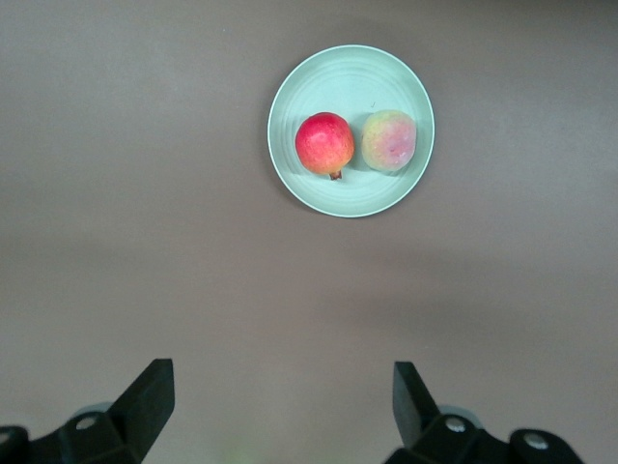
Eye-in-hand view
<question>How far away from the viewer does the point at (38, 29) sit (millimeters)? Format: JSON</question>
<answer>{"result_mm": 494}</answer>
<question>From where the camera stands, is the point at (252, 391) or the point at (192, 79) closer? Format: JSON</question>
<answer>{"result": "point at (192, 79)"}</answer>
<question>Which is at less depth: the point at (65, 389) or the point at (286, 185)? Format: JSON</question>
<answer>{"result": "point at (286, 185)"}</answer>
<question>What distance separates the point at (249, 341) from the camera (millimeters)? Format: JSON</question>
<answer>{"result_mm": 594}</answer>
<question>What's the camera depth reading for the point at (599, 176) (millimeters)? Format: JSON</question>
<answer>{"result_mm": 544}</answer>
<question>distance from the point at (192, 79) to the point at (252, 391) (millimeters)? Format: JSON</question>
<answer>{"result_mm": 486}</answer>
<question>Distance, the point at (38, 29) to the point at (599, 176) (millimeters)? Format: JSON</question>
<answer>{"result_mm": 811}</answer>
